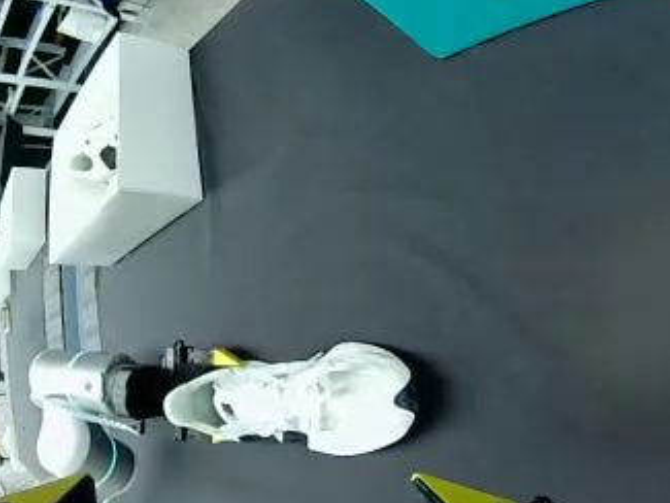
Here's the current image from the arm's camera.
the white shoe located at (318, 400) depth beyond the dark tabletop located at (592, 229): 5.1 cm
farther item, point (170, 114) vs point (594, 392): point (170, 114)
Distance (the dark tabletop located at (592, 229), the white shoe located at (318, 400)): 26.8 cm
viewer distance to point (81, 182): 82.5 cm
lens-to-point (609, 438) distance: 26.8 cm
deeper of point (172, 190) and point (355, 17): point (172, 190)
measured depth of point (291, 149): 51.5 cm
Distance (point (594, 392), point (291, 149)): 41.2 cm
